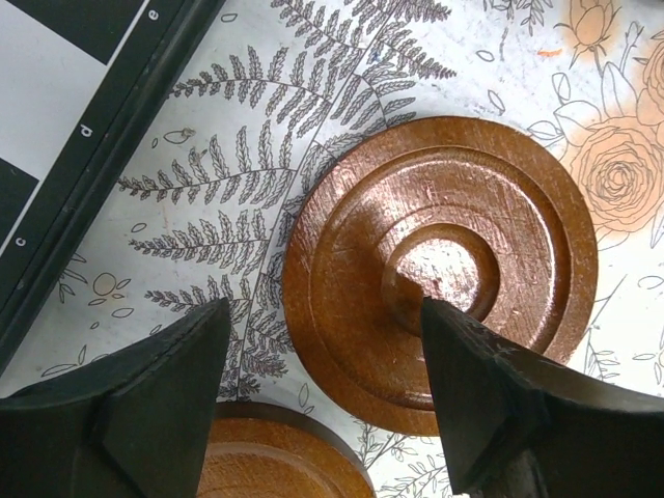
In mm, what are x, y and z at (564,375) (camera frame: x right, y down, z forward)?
(44, 24, 83)

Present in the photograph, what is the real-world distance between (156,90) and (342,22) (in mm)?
63

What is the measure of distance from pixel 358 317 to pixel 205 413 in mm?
58

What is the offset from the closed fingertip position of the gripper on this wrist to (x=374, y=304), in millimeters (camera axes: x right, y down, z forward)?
(16, -1, 2)

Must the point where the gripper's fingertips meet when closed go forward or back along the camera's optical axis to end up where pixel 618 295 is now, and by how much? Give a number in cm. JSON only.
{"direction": "forward", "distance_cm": 1.9}

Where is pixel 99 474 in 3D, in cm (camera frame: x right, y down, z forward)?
(-3.4, 3.3, 6.4)

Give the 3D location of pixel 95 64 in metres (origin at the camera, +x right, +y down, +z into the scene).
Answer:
(-0.062, -0.048, 0.117)

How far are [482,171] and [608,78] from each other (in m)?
0.06

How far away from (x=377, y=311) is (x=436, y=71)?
0.08 m

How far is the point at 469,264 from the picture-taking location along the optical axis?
153 millimetres

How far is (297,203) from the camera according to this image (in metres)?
0.15

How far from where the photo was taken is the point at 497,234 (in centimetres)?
15.0

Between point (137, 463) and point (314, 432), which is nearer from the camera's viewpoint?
point (137, 463)

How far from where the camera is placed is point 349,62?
0.14 metres

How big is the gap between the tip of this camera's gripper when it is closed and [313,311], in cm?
0.5

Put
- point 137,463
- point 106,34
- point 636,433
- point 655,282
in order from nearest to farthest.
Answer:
point 636,433 → point 137,463 → point 106,34 → point 655,282

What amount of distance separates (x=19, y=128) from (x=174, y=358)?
7.8 cm

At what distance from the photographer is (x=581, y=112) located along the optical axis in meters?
0.15

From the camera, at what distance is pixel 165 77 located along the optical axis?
120mm

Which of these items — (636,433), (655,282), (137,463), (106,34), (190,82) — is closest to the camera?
(636,433)

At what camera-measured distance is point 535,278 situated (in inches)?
6.04

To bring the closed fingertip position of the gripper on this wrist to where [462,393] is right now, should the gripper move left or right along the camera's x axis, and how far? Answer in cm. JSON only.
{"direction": "right", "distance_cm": 3.2}

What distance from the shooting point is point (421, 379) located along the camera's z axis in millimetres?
155

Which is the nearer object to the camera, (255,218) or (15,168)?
(15,168)

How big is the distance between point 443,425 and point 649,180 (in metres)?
0.12

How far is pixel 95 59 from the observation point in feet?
0.38

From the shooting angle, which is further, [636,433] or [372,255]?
[372,255]
